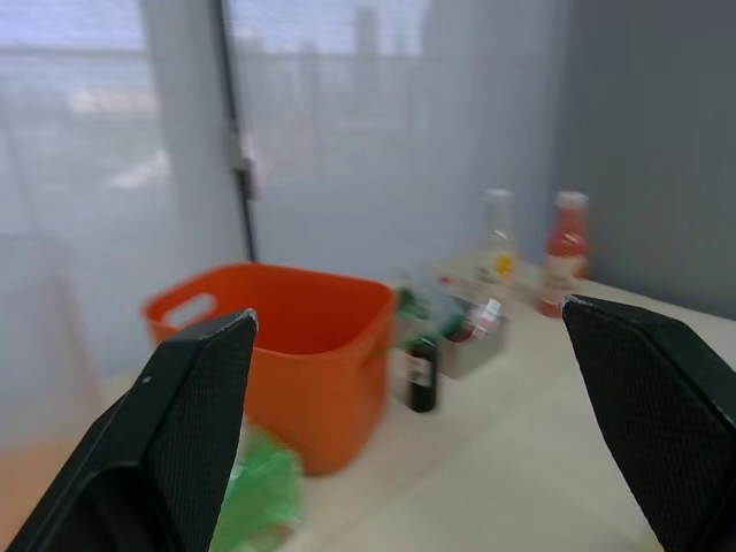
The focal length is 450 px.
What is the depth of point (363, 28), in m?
0.835
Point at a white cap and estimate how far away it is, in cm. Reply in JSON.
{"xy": [568, 200], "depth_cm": 67.2}
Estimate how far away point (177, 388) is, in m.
0.066
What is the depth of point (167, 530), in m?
0.062
